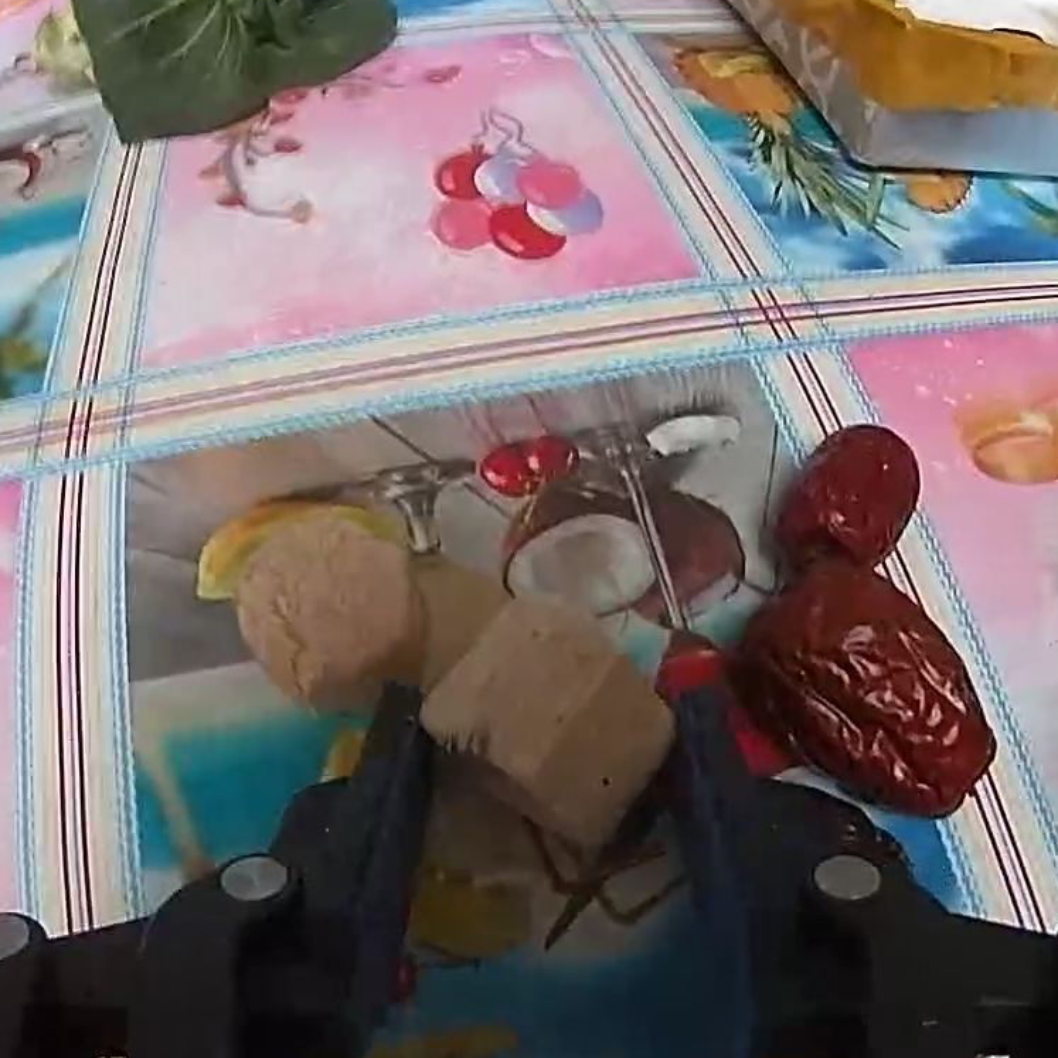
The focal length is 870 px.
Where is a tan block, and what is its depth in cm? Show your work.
Position in the image: (550, 721)
Endpoints: (471, 642), (645, 790)
Span in pixels = √((645 − 471)² + (790 − 642)²) = 228 px
Actual span ≈ 2.9 cm
Depth = focal length × actual span ÷ span in pixels = 870 × 2.9 ÷ 228 = 11.1 cm
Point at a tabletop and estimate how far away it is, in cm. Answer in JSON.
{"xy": [330, 240], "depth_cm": 18.8}
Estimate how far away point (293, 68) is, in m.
0.23
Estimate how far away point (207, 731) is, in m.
0.12
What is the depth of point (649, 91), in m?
0.23
